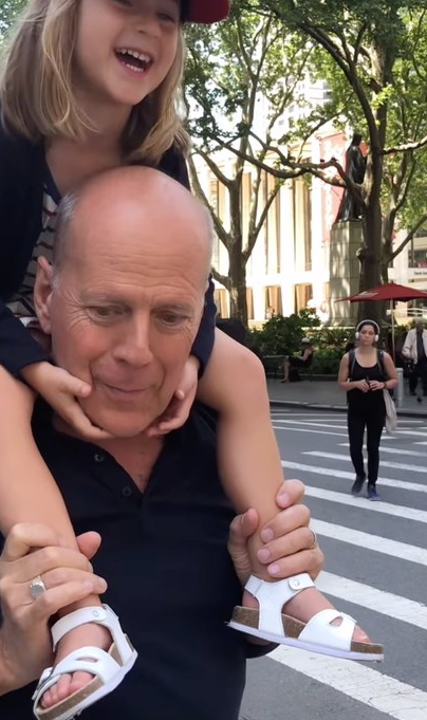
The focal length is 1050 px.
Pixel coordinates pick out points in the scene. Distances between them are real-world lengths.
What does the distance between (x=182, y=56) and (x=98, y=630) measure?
1.05 metres

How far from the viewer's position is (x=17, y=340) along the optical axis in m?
1.64

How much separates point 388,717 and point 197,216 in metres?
4.27

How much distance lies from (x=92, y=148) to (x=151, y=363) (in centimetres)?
50

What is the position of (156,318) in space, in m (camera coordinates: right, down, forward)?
(-0.09, -0.06, 1.59)

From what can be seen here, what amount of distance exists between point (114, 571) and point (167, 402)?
27 centimetres

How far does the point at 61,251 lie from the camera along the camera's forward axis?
1.64 metres

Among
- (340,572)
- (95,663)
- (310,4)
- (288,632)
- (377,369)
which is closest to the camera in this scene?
(95,663)

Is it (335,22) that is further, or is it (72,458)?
(335,22)

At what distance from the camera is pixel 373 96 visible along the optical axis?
25.1m

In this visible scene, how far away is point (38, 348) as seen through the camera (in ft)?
5.37

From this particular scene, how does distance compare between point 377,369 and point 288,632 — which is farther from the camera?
point 377,369

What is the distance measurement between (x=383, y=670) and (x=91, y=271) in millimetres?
5014

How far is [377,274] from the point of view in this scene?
26107mm

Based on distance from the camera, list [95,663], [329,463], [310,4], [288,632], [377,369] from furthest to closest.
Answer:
[310,4]
[329,463]
[377,369]
[288,632]
[95,663]

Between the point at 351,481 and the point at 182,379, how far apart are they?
36.7ft

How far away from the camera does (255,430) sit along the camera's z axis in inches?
70.5

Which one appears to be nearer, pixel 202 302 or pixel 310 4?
pixel 202 302

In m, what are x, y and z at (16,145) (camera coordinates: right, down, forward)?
(-0.33, -0.36, 1.77)

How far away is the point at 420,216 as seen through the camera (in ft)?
145

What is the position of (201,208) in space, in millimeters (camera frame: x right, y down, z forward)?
(-20, -250, 1720)

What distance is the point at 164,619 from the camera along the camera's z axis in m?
1.62

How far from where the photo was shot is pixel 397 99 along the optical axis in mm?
27665
